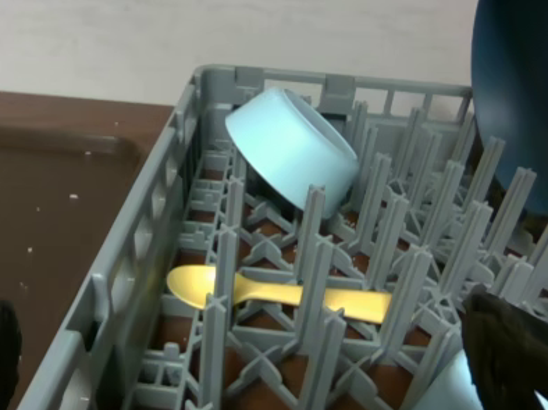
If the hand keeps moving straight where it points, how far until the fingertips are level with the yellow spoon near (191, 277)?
Approx. 170 mm.
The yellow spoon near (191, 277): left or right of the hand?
The yellow spoon near (191, 277)? left.
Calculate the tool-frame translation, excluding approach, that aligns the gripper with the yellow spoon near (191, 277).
The gripper should go 28 mm to the left and 118 mm down.
